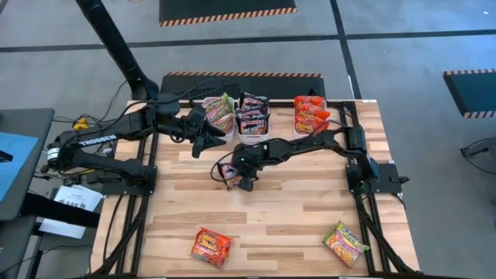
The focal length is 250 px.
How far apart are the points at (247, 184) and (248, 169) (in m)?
0.06
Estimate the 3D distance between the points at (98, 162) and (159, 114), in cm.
31.7
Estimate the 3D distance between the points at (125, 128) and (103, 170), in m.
0.26
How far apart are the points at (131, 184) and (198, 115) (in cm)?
44.9
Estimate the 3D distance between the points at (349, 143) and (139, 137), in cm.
59.0
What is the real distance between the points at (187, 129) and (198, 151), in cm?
8.3
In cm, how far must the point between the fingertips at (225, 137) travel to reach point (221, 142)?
3.1
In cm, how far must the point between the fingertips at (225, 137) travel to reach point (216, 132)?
3.6
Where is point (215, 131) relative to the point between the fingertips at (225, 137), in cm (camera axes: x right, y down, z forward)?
-3.5, -2.0, 0.6
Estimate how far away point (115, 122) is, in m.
0.67
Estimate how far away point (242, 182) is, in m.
0.91
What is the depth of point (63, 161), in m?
0.67
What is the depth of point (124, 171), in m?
0.87
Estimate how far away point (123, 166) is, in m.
0.87
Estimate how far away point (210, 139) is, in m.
0.72
